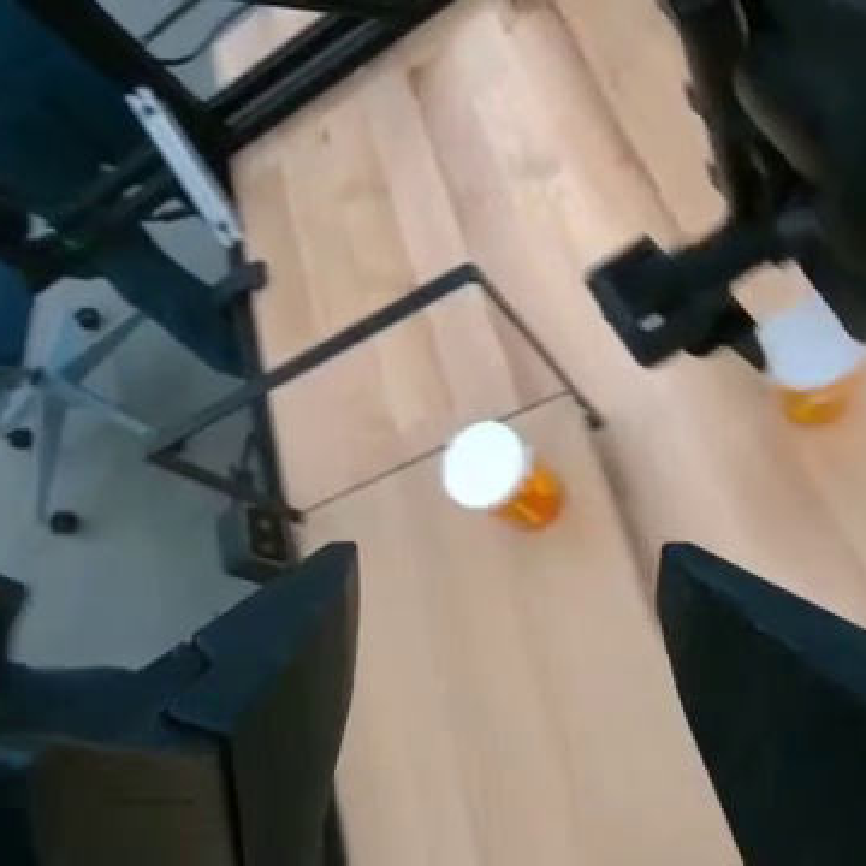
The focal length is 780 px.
how far ahead of the gripper tips is the white cap @ (484, 467) along its axis
Tell me briefly.

Close to 10 in.

